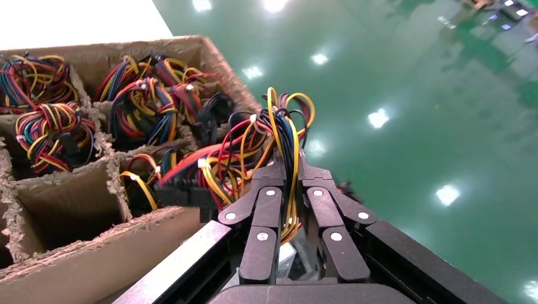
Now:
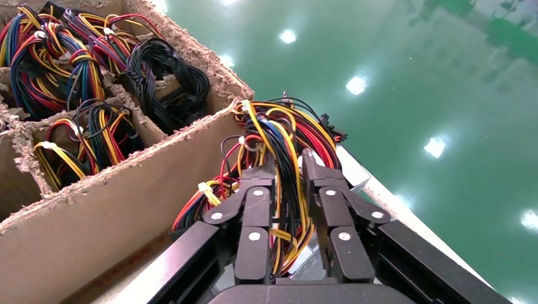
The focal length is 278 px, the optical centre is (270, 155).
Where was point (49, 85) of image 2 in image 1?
[134, 118]
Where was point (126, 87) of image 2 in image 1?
[194, 133]
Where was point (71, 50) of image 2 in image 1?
[162, 102]
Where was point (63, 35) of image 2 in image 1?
[159, 89]
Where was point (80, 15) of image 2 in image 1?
[165, 60]
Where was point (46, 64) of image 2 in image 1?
[136, 104]
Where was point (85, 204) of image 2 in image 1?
[156, 233]
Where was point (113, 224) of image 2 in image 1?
[166, 244]
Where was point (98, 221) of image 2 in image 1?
[157, 242]
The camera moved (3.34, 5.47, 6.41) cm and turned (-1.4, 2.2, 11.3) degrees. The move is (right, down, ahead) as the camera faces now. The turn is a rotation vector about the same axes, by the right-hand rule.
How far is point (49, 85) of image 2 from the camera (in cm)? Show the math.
Same point in image 1: (134, 118)
Lens distortion: small
With the camera's turn undone = (134, 118) rotated by (1.4, -2.2, -11.3) degrees = (115, 139)
Parallax in x = 115 − 49 = 66 px
Pixels from centre = 115 − 270 = -155 px
Depth = (focal length × move right − pixels from centre × move ahead) ÷ parallax = (278 × 3.34 − (-155) × 6.41) ÷ 66 = (928.52 − (-993.55)) ÷ 66 = 1922.07 ÷ 66 = 29.1 cm
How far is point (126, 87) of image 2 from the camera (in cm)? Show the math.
Same point in image 1: (194, 133)
Lens distortion: small
With the camera's turn undone = (194, 133) rotated by (1.4, -2.2, -11.3) degrees = (179, 142)
Parallax in y = 142 − 87 = 55 px
Pixels from centre = 142 − 155 = -13 px
Depth = (focal length × move down − pixels from centre × move ahead) ÷ parallax = (278 × 5.47 − (-13) × 6.41) ÷ 55 = (1520.66 − (-83.33)) ÷ 55 = 1603.99 ÷ 55 = 29.2 cm
